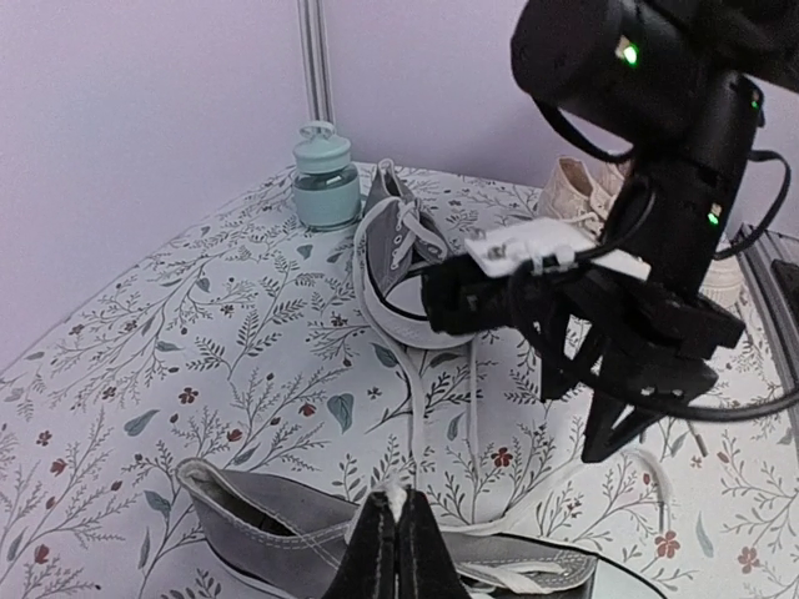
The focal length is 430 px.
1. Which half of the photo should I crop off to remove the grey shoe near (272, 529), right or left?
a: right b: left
b
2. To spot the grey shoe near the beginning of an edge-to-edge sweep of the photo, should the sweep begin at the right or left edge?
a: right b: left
b
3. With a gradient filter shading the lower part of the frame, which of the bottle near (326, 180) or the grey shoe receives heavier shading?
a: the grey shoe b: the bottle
a
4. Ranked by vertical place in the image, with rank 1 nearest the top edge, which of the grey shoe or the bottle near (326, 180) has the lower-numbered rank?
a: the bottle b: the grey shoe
a
